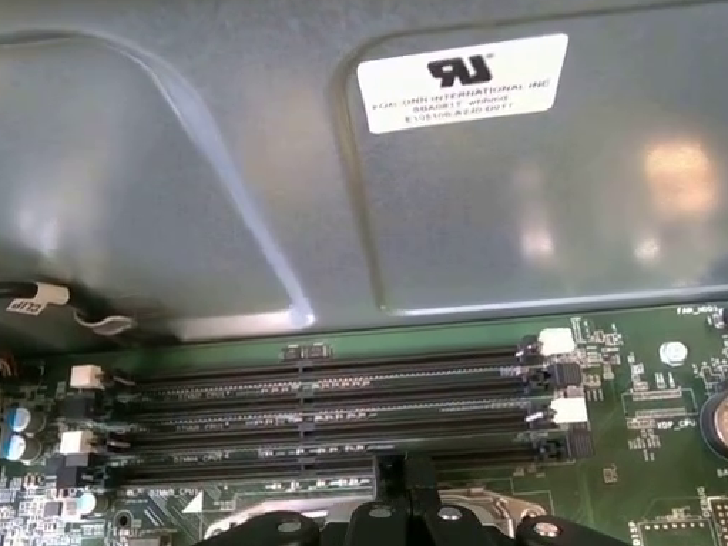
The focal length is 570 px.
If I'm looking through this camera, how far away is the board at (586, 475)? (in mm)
Roughly 165 millimeters.
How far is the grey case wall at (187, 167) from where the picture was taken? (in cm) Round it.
About 11 centimeters.
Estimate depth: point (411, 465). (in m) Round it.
0.15 meters, roughly.
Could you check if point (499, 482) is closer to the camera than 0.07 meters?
No.
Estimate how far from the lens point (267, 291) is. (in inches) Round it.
It's about 7 inches away.
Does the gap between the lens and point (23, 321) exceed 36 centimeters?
No.
